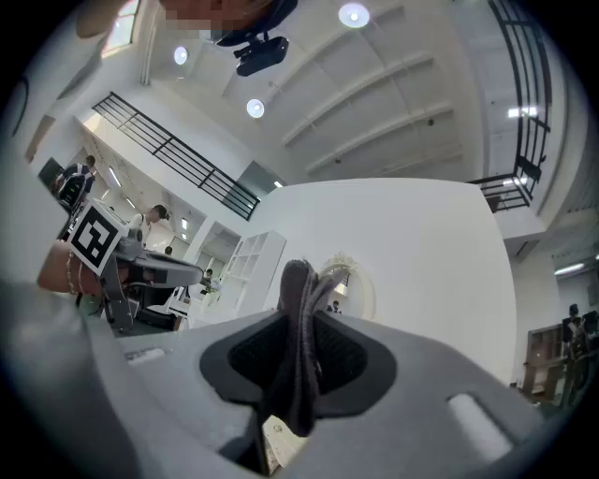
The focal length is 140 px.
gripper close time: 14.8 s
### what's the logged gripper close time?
The gripper close time is 14.8 s.

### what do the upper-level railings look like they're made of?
They look like dark painted metal.

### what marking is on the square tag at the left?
black and white fiducial-style pattern

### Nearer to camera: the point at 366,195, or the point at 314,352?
The point at 314,352

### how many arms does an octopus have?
eight

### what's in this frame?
A fisheye view from a gripper holding something dark and strap-like in a tall white room with railed upper levels, a few people and an ornate oval mirror.

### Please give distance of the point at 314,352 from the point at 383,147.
5.23 meters

